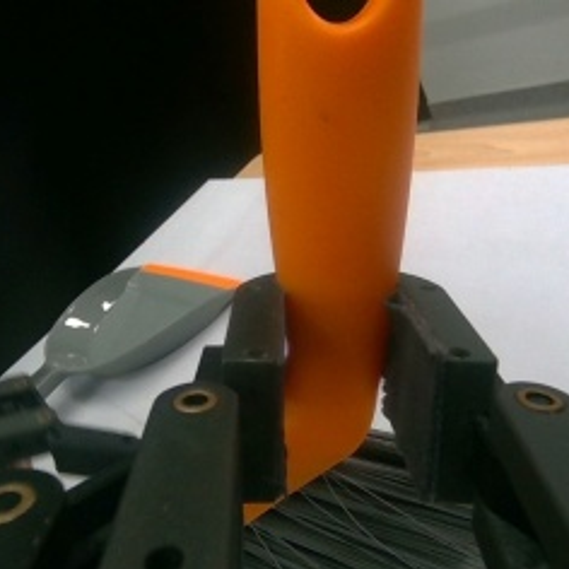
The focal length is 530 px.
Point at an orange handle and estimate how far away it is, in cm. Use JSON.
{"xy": [341, 66], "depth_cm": 7.6}
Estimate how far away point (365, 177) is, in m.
0.083
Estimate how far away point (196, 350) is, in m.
0.413
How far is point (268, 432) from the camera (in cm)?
7.7
